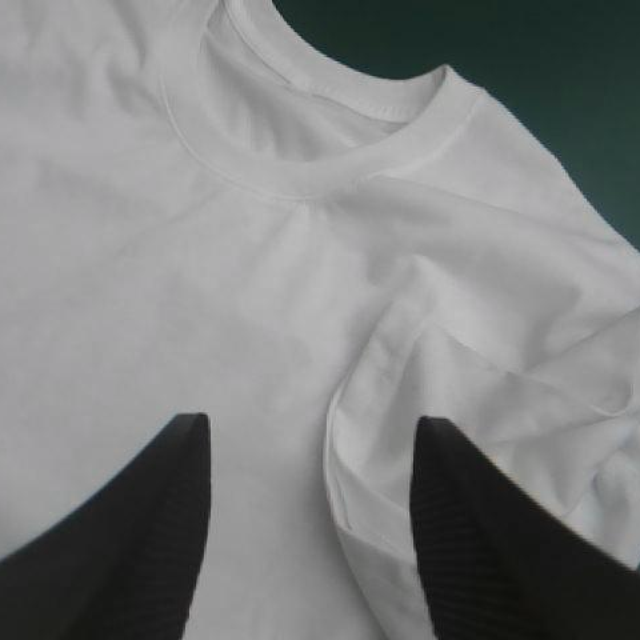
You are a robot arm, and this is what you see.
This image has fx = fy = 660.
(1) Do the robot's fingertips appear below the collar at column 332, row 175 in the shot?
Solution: yes
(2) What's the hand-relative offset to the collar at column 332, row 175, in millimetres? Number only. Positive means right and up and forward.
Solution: (13, 7, 240)
